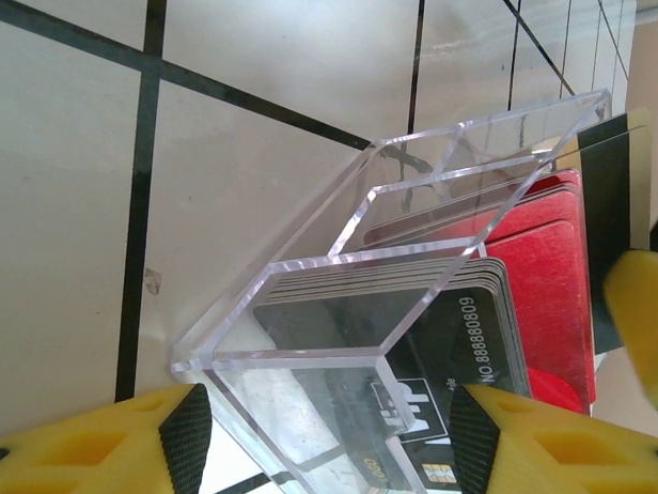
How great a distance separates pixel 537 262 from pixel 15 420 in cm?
11.4

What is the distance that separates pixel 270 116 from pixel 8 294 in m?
0.07

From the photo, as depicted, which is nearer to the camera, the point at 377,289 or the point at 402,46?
the point at 377,289

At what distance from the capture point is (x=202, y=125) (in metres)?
0.09

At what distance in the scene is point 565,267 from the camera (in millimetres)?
104

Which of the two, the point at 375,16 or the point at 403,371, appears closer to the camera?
the point at 403,371

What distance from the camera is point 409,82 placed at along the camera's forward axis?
15.7cm

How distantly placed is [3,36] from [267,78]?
0.06m

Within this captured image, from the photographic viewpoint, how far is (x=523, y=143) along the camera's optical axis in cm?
11.3

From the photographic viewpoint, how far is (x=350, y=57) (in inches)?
5.14

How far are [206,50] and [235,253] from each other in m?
0.05

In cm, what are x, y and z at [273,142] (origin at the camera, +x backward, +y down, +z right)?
(-11.0, -2.7, -1.4)

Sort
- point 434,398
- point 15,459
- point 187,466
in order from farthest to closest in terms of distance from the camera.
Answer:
point 434,398 > point 187,466 > point 15,459

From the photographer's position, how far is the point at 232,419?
106mm

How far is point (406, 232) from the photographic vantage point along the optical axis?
4.02 inches

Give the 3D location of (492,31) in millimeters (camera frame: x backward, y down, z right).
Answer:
(-209, -107, 81)

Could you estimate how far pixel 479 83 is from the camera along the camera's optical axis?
0.664ft

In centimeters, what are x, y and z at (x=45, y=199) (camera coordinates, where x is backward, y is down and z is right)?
(-7.3, -0.8, -5.0)

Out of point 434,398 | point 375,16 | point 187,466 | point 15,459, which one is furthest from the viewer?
point 375,16

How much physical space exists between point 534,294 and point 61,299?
0.11 meters

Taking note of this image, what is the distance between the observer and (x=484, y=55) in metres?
0.20

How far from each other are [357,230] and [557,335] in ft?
0.20

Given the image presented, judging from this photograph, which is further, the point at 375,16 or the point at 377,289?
the point at 375,16
